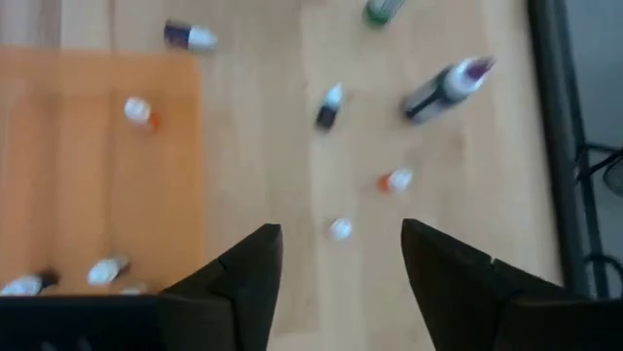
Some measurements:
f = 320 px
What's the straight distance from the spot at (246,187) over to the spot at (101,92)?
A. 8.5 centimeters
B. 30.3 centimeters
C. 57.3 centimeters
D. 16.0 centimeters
D.

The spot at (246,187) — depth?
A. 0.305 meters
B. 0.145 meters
A.

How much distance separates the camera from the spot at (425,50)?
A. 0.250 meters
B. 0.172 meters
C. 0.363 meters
C.

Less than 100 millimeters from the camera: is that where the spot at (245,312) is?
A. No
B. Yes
B.

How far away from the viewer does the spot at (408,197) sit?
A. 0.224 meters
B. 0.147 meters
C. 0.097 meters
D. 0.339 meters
D.

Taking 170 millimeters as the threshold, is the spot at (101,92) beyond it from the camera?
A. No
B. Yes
B.

